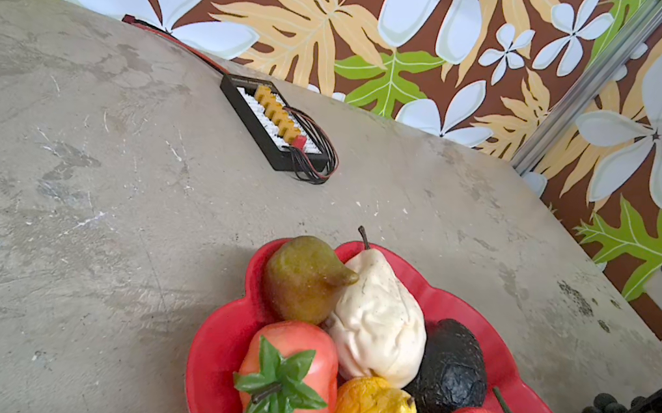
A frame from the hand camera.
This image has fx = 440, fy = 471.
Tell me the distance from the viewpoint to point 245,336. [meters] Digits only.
0.237
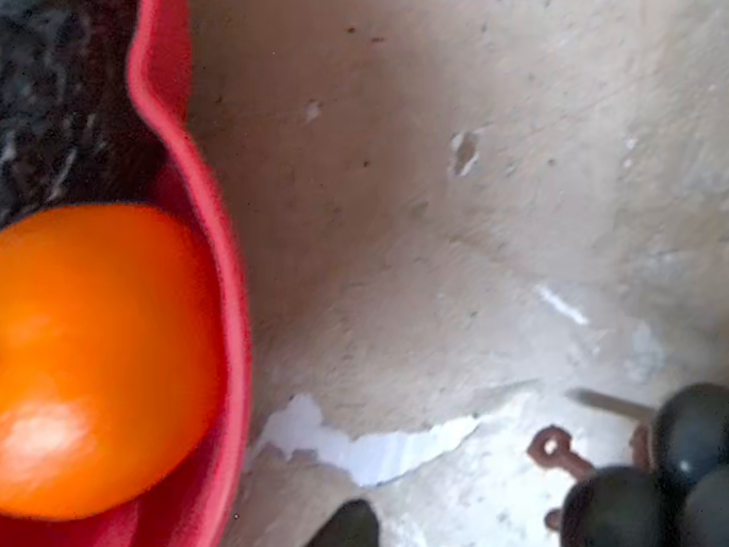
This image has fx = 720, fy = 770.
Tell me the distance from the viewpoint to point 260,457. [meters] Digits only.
0.191
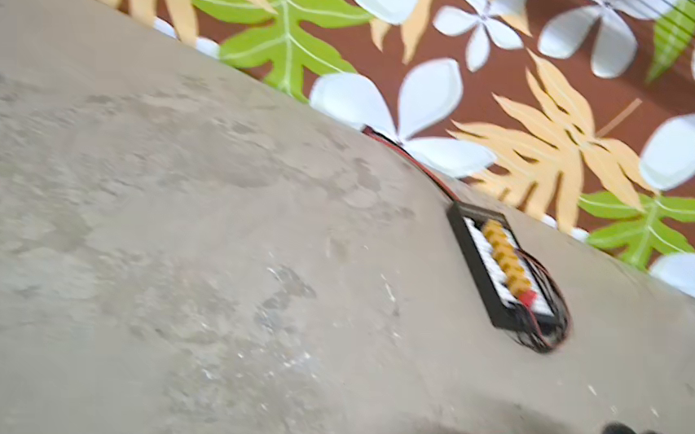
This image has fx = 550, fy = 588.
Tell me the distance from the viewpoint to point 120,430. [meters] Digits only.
0.282
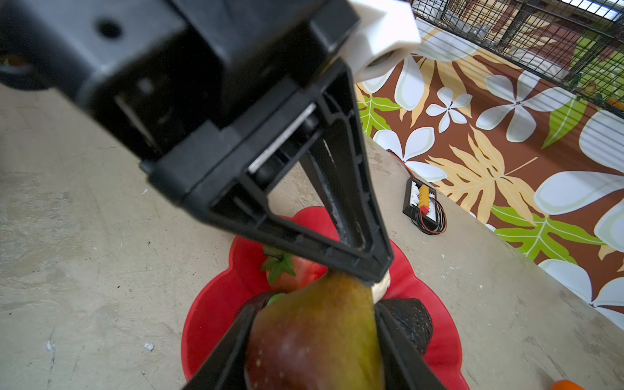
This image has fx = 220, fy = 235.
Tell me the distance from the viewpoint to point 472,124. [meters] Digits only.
0.530
